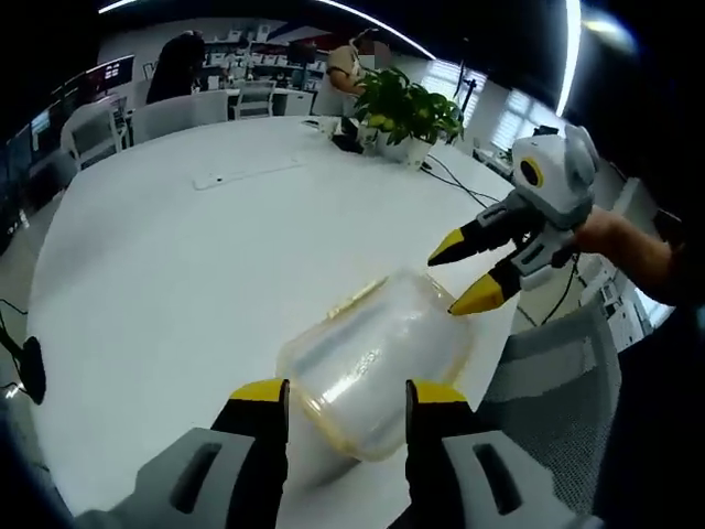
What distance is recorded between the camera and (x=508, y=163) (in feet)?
8.515

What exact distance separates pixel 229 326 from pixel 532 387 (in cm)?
39.7

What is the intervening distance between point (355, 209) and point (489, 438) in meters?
0.426

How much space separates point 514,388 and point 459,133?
2.519ft

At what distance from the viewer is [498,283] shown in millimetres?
158

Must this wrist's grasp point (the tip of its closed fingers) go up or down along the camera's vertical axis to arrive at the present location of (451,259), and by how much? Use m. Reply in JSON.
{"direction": "up", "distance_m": 0.064}

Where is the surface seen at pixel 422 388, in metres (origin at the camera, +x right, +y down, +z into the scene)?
(0.035, 0.055, 0.097)

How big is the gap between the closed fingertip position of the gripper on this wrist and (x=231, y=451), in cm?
8.7

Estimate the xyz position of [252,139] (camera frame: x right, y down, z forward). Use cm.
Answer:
(-31.0, -42.7, 61.7)

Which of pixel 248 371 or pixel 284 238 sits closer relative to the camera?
pixel 248 371

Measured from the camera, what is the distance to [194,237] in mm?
290

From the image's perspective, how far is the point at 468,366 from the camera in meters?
0.260

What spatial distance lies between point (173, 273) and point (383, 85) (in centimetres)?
76.8

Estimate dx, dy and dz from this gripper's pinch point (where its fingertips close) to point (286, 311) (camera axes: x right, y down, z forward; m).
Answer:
(-0.068, -0.006, 0.131)

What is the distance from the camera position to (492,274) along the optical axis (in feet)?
0.539

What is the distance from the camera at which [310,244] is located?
0.340 m

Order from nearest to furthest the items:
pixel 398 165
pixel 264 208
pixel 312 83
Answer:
1. pixel 264 208
2. pixel 398 165
3. pixel 312 83

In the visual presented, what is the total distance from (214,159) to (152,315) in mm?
457

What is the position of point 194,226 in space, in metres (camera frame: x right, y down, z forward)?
(-0.244, -0.072, 0.305)

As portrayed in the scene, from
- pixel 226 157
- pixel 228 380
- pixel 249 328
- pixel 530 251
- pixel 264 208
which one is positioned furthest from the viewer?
pixel 226 157

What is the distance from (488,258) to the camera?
1.495 ft

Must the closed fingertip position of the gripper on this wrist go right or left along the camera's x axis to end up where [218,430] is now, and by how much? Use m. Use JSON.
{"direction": "left", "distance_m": 0.039}

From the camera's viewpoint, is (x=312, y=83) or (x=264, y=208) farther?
(x=312, y=83)

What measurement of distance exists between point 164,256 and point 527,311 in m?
2.392

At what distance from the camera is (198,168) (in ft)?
1.421

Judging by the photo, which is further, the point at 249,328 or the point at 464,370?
the point at 464,370

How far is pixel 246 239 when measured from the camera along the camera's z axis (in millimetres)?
314
